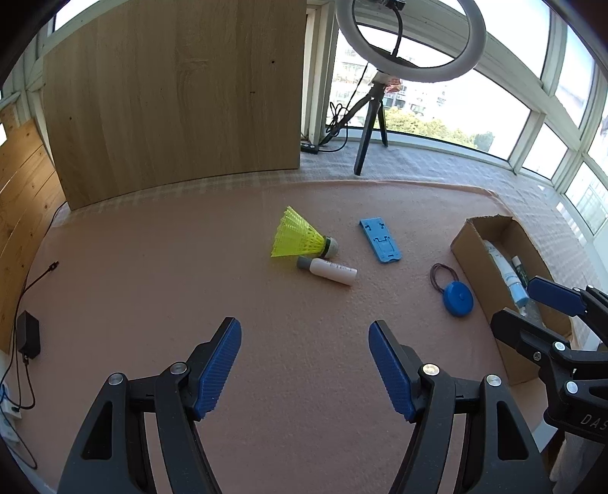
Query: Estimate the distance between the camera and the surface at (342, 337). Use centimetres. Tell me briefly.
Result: Its depth is about 24 cm.
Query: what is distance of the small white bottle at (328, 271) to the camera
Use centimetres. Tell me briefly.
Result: Roughly 27 cm from the viewpoint.
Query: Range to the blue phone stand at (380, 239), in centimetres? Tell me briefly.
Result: I'd say 32 cm.
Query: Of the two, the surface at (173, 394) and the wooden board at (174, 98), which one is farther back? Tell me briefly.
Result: That's the wooden board at (174, 98).
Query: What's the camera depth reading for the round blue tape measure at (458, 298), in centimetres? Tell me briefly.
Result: I'd estimate 26 cm.
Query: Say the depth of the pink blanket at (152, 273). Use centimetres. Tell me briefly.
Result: Depth: 27 cm.
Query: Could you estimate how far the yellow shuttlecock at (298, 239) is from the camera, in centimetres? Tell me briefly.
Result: It's roughly 27 cm from the lens.
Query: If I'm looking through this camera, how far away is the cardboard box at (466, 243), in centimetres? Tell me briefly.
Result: The camera is 29 cm from the cardboard box at (466, 243).
